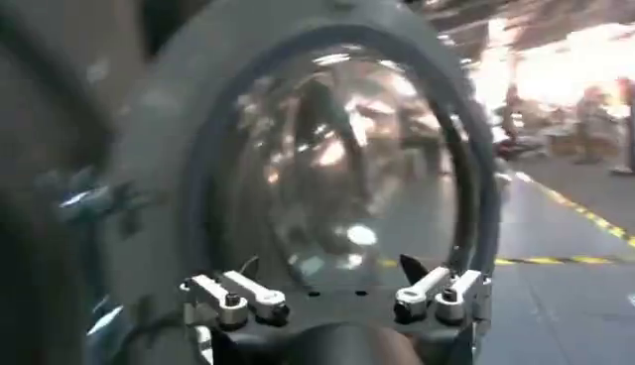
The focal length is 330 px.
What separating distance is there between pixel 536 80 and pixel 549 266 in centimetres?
508.8

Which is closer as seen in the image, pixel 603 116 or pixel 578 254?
pixel 578 254

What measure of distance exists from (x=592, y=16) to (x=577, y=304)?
5.97 metres

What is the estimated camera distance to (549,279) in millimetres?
1349

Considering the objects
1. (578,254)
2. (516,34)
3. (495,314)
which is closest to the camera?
(495,314)

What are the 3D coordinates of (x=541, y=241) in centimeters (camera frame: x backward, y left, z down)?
(-177.9, -122.0, 30.0)

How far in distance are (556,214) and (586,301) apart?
1.30m

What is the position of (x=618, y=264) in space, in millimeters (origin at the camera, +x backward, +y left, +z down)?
(-1371, -1264, 327)

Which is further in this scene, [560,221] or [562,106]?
[562,106]

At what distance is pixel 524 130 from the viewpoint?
5.33m

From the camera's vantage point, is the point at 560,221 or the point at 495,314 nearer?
the point at 495,314

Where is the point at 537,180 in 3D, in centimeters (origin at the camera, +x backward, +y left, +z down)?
(-364.0, -245.0, -7.5)

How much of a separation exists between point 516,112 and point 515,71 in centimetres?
78.5

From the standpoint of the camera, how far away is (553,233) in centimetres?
187.0

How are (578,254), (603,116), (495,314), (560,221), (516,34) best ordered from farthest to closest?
1. (516,34)
2. (603,116)
3. (560,221)
4. (578,254)
5. (495,314)

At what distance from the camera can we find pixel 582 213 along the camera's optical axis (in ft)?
7.08

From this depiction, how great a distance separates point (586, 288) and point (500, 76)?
5.72 meters

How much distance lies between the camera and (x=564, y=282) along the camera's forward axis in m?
1.30

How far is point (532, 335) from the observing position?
1011 millimetres

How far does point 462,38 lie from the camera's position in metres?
6.41

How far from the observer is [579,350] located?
0.91 m

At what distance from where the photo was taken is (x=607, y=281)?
124.9 cm

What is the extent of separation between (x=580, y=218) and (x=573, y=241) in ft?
1.56
